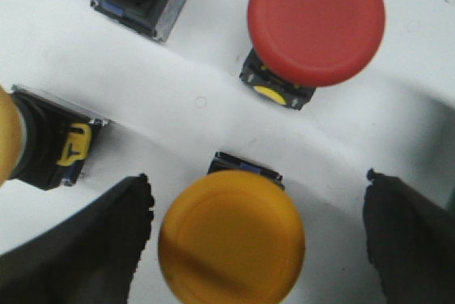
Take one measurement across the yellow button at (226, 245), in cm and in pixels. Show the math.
Real size ≈ 3.8 cm
Edge pixels: (159, 245), (304, 245)
Size in the image = 304 - 159 = 145 px
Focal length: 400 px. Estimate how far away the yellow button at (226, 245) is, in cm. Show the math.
Depth = focal length × real size / size in the image = 400 × 3.8 / 145 = 10.5 cm
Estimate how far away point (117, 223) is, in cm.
9.7
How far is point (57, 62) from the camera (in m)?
0.176
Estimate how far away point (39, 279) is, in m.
0.065
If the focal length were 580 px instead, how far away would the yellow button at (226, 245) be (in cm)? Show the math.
Depth = focal length × real size / size in the image = 580 × 3.8 / 145 = 15.2 cm
